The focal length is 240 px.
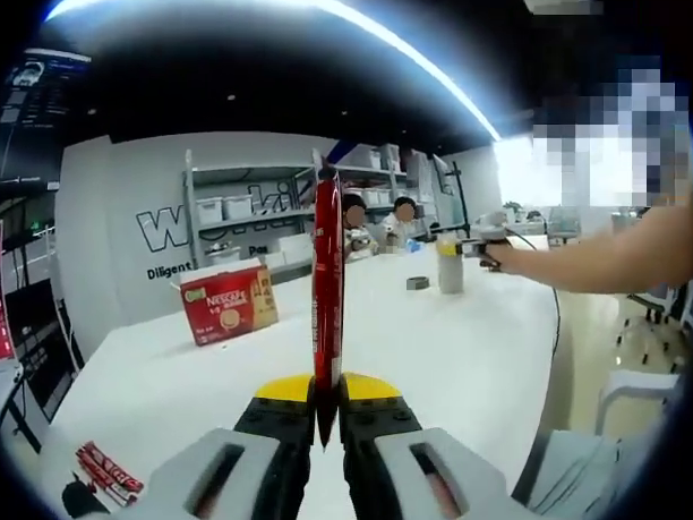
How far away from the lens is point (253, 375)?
14.34 inches

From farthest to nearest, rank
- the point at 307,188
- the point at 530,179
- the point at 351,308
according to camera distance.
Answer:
the point at 530,179 → the point at 307,188 → the point at 351,308

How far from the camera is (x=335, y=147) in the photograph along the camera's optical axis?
12.343ft

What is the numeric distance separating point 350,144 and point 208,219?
3012 millimetres

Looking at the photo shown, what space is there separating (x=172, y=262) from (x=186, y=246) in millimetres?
243

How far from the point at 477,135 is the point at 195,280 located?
19.269 ft

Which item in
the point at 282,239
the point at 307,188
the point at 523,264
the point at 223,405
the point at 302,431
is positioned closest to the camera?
the point at 302,431

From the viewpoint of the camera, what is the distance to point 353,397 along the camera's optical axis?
0.080 metres

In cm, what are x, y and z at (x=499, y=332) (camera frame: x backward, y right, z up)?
(-36.0, 28.5, -13.1)

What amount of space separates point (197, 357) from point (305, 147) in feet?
11.569

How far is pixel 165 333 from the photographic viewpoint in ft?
1.997

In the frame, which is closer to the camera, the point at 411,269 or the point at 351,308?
the point at 351,308

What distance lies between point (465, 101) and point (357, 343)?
12.221 feet

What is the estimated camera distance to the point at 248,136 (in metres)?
2.731

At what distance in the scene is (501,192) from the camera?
174.45 inches

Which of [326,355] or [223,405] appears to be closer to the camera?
[326,355]

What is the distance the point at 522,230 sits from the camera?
100.46 inches

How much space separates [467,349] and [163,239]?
111.21 inches

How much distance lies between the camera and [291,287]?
1.098 m

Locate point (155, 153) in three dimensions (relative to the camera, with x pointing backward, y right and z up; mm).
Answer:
(-1912, -2205, 1269)

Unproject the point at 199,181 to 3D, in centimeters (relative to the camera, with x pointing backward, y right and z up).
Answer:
(-213.2, -157.2, 85.7)

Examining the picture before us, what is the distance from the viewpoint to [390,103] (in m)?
2.858
